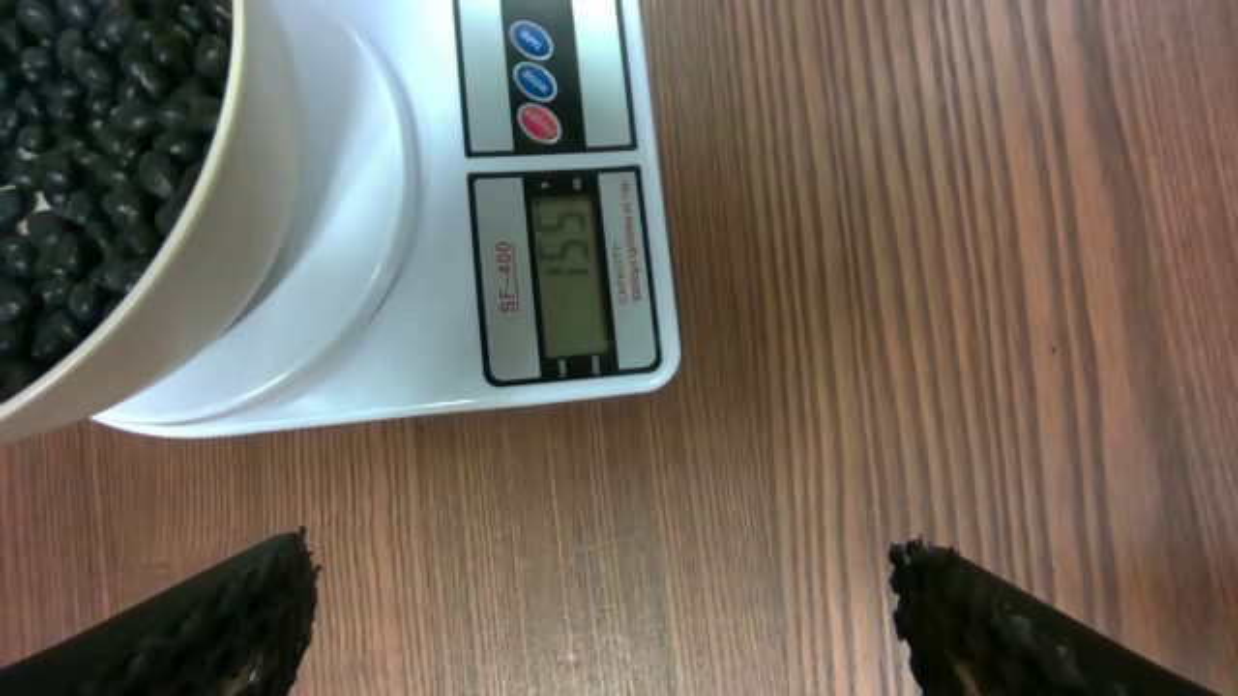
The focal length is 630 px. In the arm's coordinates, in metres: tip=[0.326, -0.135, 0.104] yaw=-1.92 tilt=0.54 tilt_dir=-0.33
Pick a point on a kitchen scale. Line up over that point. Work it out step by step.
Kitchen scale: pixel (467, 292)
Where the gripper would land: (623, 477)
Offset right in the picture ≈ -0.049 m
Offset up in the picture ≈ 0.059 m
Picture right, in the arm's axes = (cos(yaw), sin(yaw)) = (cos(-1.92), sin(-1.92)) = (-0.342, -0.940)
Picture up, in the arm's axes = (-sin(yaw), cos(yaw)) = (0.940, -0.342)
Move = offset right × picture right + offset up × picture up = -0.049 × (-0.342, -0.940) + 0.059 × (0.940, -0.342) = (0.072, 0.026) m
New position = tip + move = (0.326, -0.135) + (0.072, 0.026) = (0.398, -0.109) m
Length of the move = √(0.072² + 0.026²) = 0.077 m
Lined up before the move (within 0.02 m)? 0.077 ≥ 0.02, so no
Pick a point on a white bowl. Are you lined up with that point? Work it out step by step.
White bowl: pixel (182, 306)
Where the gripper would land: (623, 477)
Offset right in the picture ≈ -0.089 m
Offset up in the picture ≈ 0.044 m
Picture right, in the arm's axes = (cos(yaw), sin(yaw)) = (cos(-1.92), sin(-1.92)) = (-0.342, -0.940)
Picture up, in the arm's axes = (-sin(yaw), cos(yaw)) = (0.940, -0.342)
Move = offset right × picture right + offset up × picture up = -0.089 × (-0.342, -0.940) + 0.044 × (0.940, -0.342) = (0.072, 0.069) m
New position = tip + move = (0.326, -0.135) + (0.072, 0.069) = (0.398, -0.066) m
Length of the move = √(0.072² + 0.069²) = 0.100 m
Lined up (within 0.02 m)? 0.100 ≥ 0.02, so no
